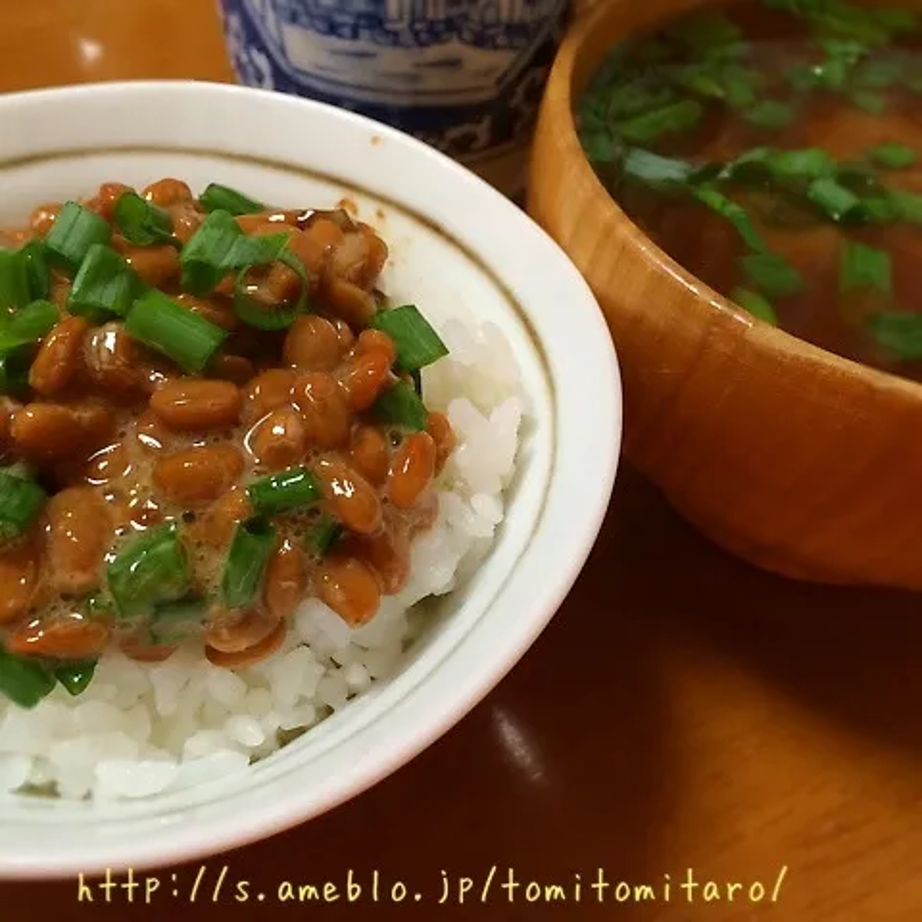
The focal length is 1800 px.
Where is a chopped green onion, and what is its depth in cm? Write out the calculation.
Location: (223, 252)
Endpoints: (181, 266), (289, 233)
Size in the image = √((289 - 181)² + (266 - 233)²) = 113 px
Physical size ≈ 1.4 cm
Depth = focal length · physical size / size in the image = 1800 · 1.4 / 113 = 22.3 cm
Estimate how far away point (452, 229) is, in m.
0.254
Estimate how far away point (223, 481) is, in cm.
21.2
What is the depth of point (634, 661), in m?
0.246
